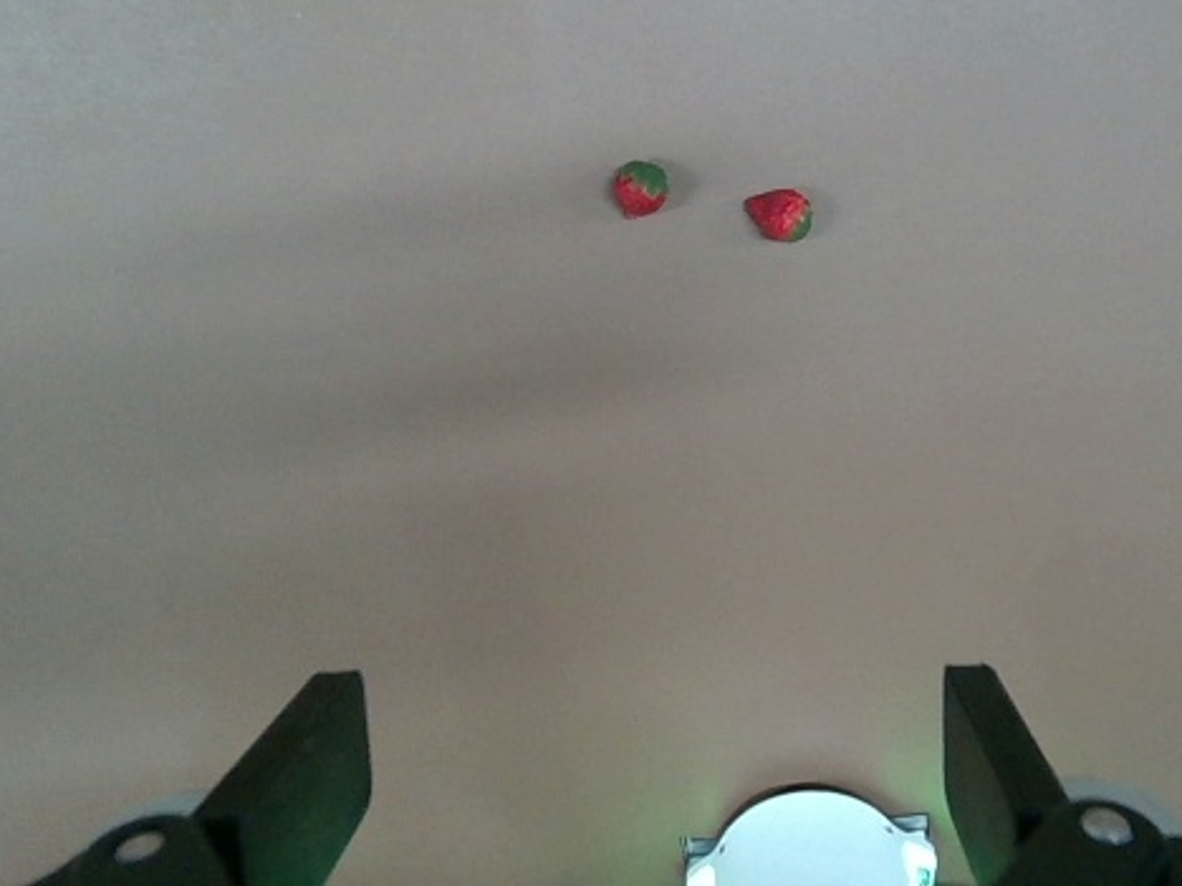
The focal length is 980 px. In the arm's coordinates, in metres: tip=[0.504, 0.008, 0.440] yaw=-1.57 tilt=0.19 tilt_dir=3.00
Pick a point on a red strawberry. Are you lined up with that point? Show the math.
Red strawberry: at (779, 213)
Where the gripper would land: (713, 202)
Error right in the image ≈ 0.038 m
Error up in the image ≈ -0.003 m
Image right, in the arm's axes = (cos(yaw), sin(yaw)) = (cos(-1.57), sin(-1.57)) = (0.001, -1.000)
Image up, in the arm's axes = (-sin(yaw), cos(yaw)) = (1.000, 0.001)
Move = error right × image right + error up × image up = 0.038 × (0.001, -1.000) + (-0.003) × (1.000, 0.001) = (-0.003, -0.038) m
Goal = tip + move = (0.504, 0.008) + (-0.003, -0.038) = (0.501, -0.030) m
Distance to move = √((-0.003)² + (-0.038)²) = 0.038 m
Lined up (within 0.02 m)? 0.038 ≥ 0.02, so no
